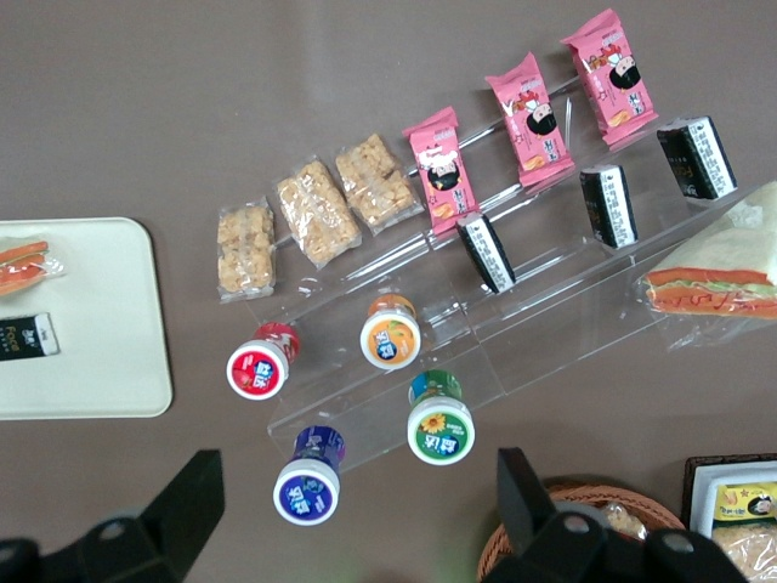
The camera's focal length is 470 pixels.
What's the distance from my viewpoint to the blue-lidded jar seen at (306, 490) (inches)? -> 15.5 inches
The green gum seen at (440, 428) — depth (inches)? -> 14.8 inches
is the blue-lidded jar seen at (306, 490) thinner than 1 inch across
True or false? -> false
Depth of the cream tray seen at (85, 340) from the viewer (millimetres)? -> 611 millimetres
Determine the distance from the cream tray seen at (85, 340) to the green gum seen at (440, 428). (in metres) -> 0.503 metres
